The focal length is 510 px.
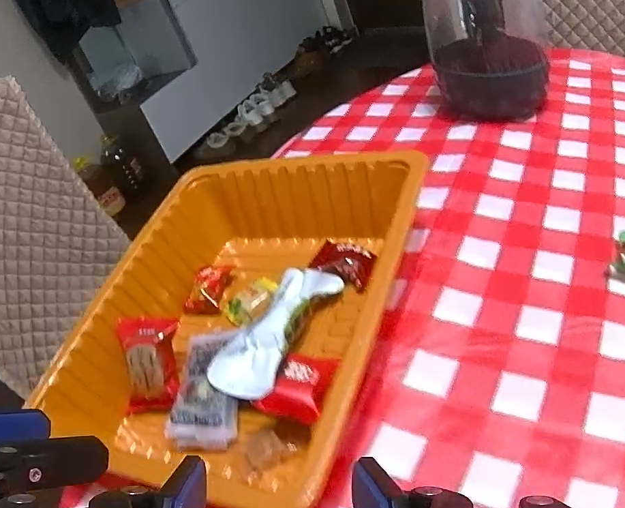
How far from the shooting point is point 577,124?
0.464 meters

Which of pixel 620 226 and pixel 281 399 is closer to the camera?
pixel 281 399

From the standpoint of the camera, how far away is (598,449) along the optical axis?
0.757 feet

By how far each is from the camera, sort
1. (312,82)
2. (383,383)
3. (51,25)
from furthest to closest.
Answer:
1. (312,82)
2. (51,25)
3. (383,383)

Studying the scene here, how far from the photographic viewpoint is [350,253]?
1.251 ft

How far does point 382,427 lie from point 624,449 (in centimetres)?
14.3

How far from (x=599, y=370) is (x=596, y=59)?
491 millimetres

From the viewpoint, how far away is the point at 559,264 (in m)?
0.336

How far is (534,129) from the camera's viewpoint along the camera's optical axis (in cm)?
47.0

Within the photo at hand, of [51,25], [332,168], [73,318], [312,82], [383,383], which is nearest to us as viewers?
[383,383]

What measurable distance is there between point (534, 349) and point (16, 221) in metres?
0.952

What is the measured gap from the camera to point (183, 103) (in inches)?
88.14

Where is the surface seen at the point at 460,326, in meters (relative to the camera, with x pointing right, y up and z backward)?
(0.097, -0.045, -0.320)

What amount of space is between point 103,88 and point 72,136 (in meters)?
0.267

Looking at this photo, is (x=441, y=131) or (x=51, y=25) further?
(x=51, y=25)

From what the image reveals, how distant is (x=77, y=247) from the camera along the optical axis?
1.009 metres

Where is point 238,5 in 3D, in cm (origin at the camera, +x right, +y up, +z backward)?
(-35.7, 132.2, -243.1)

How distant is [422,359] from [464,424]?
0.053 metres

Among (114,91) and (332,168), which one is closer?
(332,168)

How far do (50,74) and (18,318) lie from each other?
5.078ft

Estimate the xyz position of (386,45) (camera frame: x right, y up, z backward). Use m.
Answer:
(0.461, 1.295, -2.932)

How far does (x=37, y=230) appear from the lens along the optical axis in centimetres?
93.3

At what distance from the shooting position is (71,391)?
0.311 m
